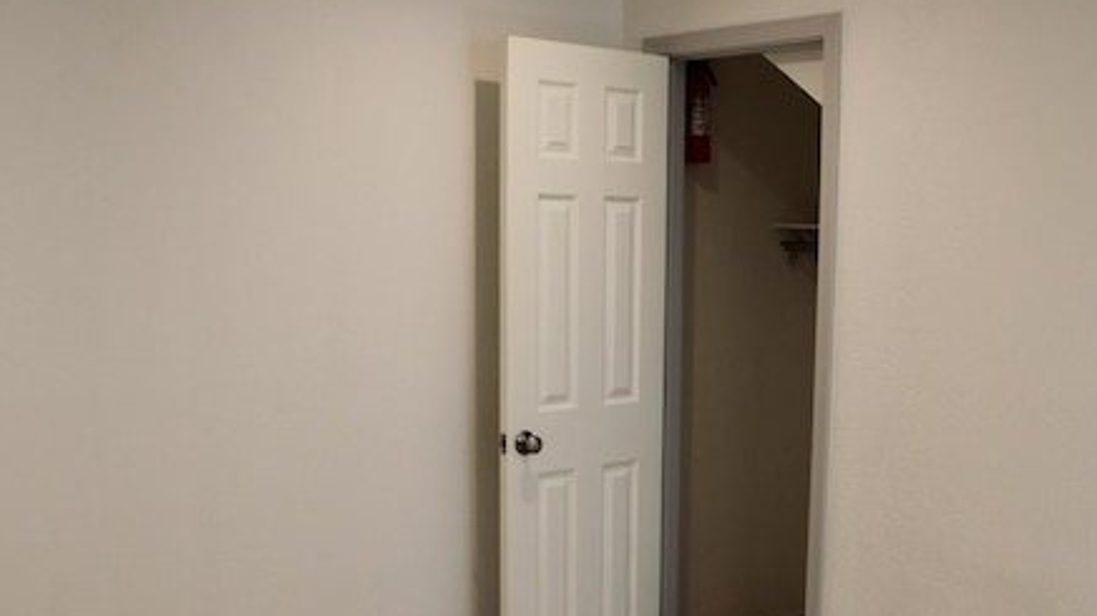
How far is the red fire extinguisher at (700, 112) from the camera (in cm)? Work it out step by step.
Opposite edges: (700, 60), (699, 164)
Real span ≈ 34.1 cm
Span in the image = √((700 - 699)² + (164 - 60)²) = 104 px
Focal length ≈ 1280 px
Depth = focal length · real span / span in the image = 1280 · 34.1 / 104 = 419.7 cm
